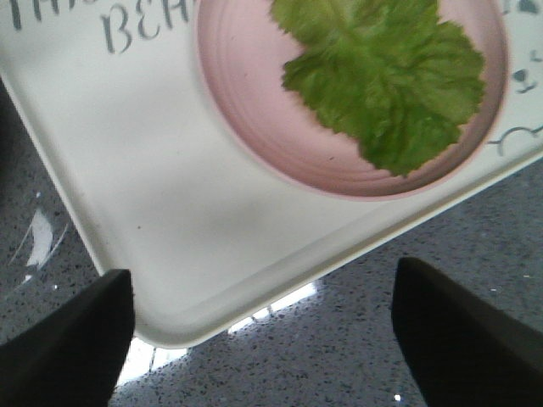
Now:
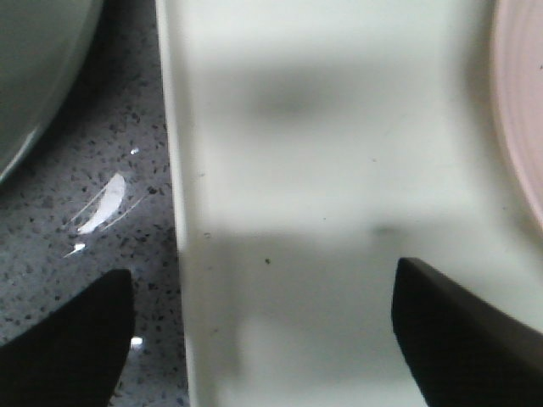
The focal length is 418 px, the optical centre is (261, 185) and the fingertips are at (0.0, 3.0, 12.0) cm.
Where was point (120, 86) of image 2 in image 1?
[15, 161]
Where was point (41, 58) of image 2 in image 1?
out of view
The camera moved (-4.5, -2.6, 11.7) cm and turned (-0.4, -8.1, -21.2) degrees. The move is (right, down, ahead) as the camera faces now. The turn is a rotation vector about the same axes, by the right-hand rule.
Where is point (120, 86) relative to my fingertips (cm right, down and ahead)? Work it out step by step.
In image 1: (15, 161)
Lens distortion: small
Without the rotation = (15, 161) rotated by (0.4, 8.1, 21.2) degrees = (111, 88)
Disparity in x = 111 − 120 = -9 px, too small to triangulate
Depth ≈ 15.1 cm
Right of the camera = (x − centre x) × depth ÷ focal length = (120 − 261) × 15.1 ÷ 418 = -5.1 cm
Down from the camera = (y − centre y) × depth ÷ focal length = (86 − 185) × 15.1 ÷ 418 = -3.6 cm
Offset = (right, down, depth) − fingertips = (-5.1, -3.6, 15.1) − (0.0, 3.0, 12.0) = (-5.1, -6.6, 3.1) cm
Between the fingers? no
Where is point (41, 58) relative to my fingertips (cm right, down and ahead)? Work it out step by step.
In image 1: out of view, so can't triangulate
Depth ≈ 13.5 cm
Right of the camera = (x − centre x) × depth ÷ focal length = (41 − 261) × 13.5 ÷ 418 = -7.1 cm
Down from the camera = (y − centre y) × depth ÷ focal length = (58 − 185) × 13.5 ÷ 418 = -4.1 cm
Offset = (right, down, depth) − fingertips = (-7.1, -4.1, 13.5) − (0.0, 3.0, 12.0) = (-7.1, -7.1, 1.5) cm
Between the fingers? no
